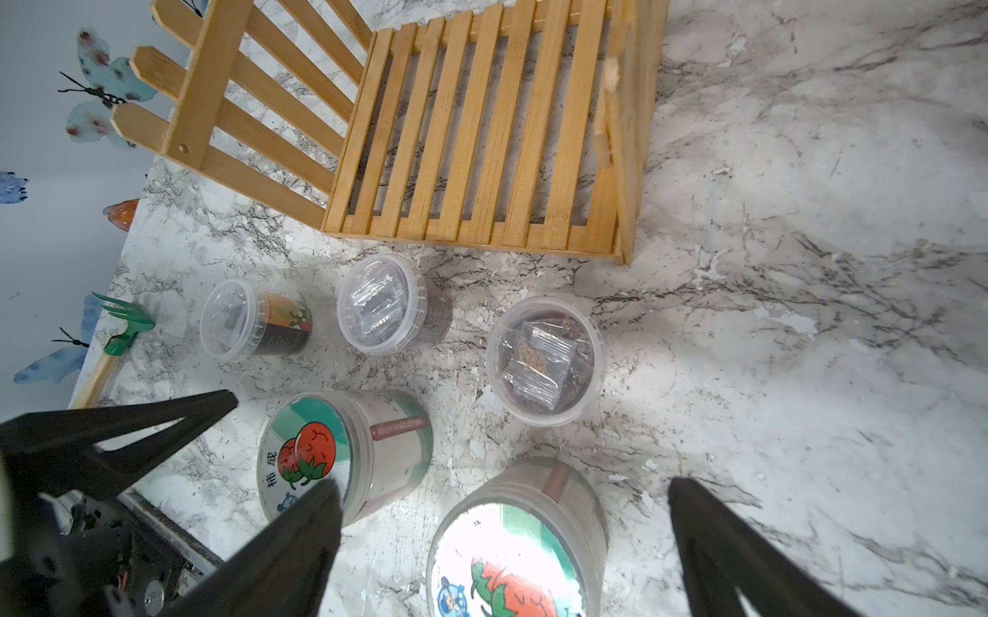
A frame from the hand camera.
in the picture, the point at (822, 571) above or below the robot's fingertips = below
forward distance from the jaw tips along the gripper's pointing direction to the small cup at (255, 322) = 19 cm
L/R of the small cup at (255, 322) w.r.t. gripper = left
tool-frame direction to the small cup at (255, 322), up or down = down
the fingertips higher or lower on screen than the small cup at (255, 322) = lower
